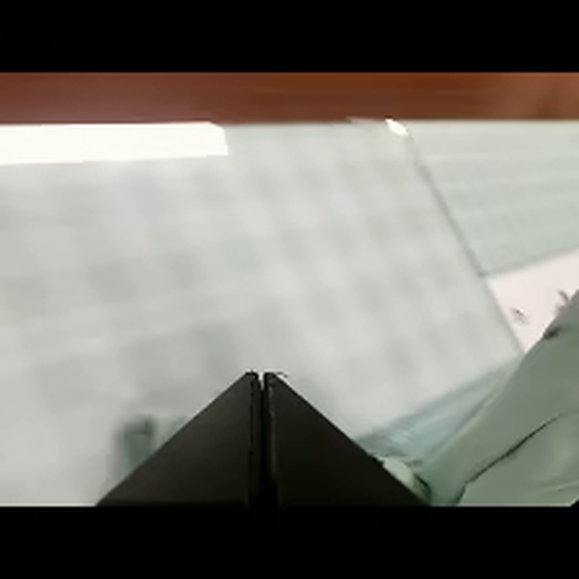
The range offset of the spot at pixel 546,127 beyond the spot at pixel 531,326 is 31.3 cm.
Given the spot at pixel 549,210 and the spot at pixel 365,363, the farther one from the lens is the spot at pixel 549,210.
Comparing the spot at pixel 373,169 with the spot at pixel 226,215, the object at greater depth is the spot at pixel 373,169.
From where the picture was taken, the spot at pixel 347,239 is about 75.2 cm away.
